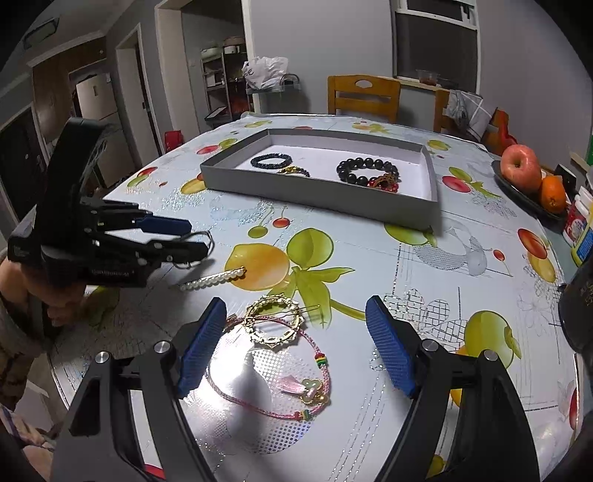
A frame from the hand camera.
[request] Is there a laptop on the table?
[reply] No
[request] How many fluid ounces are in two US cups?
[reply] Two US cups hold 16 US fluid ounces.
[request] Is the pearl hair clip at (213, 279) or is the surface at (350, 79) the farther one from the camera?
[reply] The surface at (350, 79)
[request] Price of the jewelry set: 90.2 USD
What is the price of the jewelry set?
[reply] 90.2 USD
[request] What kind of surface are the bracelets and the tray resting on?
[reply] A table with a fruit-patterned cover
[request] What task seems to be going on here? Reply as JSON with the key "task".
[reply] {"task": "sorting jewelry into a tray"}
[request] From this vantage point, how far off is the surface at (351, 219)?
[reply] 22.9 centimeters
